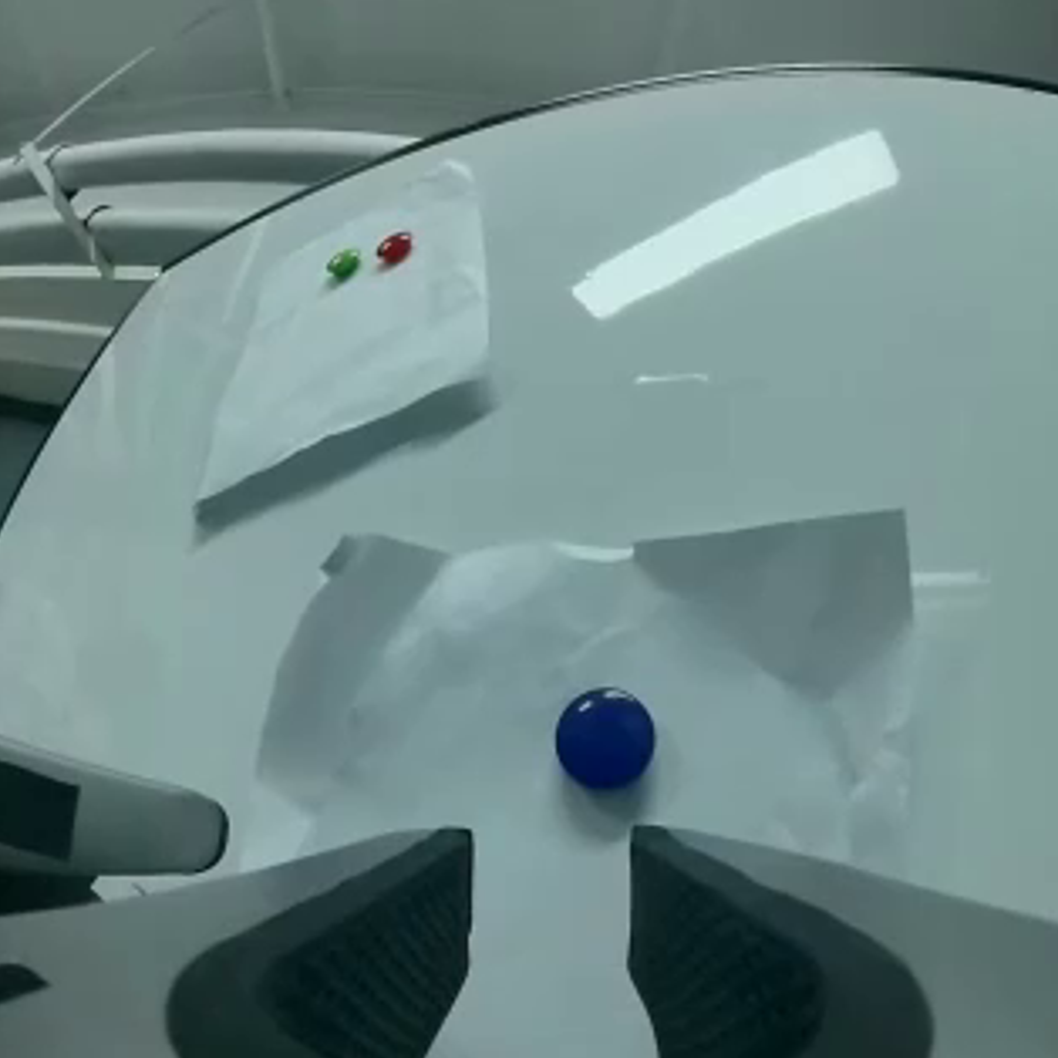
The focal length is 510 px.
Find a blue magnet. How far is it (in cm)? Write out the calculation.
Position in the image: (604, 739)
Endpoints: (554, 739), (655, 739)
Size in the image = 655 - 554 = 101 px
Real size ≈ 2.9 cm
Depth = focal length × real size / size in the image = 510 × 2.9 / 101 = 14.6 cm
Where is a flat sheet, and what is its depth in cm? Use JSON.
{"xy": [459, 635], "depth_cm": 17.6}
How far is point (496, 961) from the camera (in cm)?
12.7
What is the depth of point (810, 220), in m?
0.215
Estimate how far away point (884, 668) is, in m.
0.129
